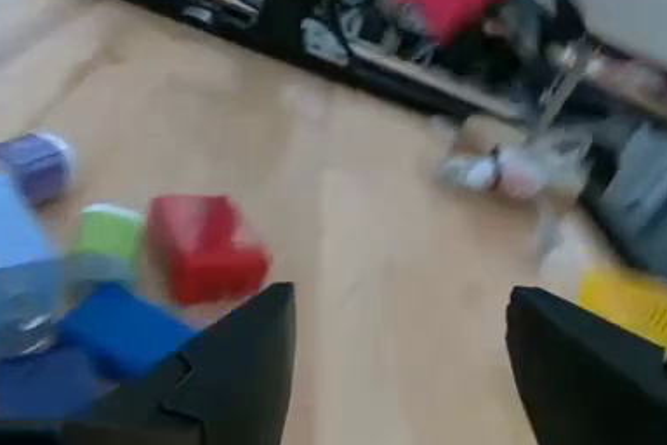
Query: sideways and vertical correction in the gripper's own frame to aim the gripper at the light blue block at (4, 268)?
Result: 5.2 inches left / 1.3 inches down
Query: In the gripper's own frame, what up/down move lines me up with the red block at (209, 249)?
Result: 2.4 inches down
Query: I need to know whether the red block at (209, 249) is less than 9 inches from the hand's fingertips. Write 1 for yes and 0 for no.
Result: 1
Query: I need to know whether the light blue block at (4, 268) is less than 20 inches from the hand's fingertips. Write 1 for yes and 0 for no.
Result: 1
